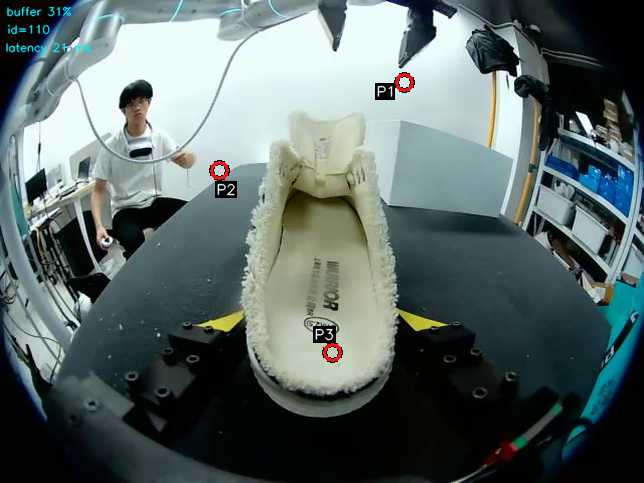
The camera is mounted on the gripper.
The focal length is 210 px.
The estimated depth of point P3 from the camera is 7.9 centimeters.
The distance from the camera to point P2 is 126.0 centimeters.
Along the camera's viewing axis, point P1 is 104.1 centimeters out.
